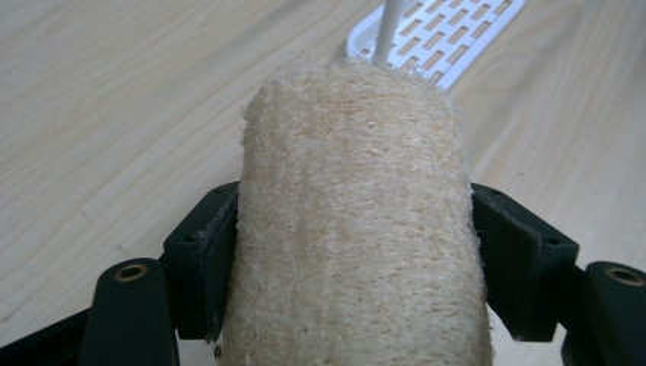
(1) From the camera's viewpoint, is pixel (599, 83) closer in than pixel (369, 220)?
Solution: No.
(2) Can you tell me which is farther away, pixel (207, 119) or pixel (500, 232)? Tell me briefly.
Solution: Between pixel (207, 119) and pixel (500, 232), the more distant from the lens is pixel (207, 119).
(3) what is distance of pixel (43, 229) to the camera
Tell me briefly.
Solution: Pixel (43, 229) is at a depth of 6.1 in.
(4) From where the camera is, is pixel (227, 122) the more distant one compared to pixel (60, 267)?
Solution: Yes.
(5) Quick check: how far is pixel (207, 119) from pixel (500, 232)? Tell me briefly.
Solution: The distance separating pixel (207, 119) and pixel (500, 232) is roughly 6.3 in.
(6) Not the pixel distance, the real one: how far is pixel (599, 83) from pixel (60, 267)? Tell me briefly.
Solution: Pixel (60, 267) lies at a distance from pixel (599, 83) of about 12.5 in.
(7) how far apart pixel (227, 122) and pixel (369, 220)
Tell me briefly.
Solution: A string stretched from pixel (227, 122) to pixel (369, 220) would measure 5.9 in.
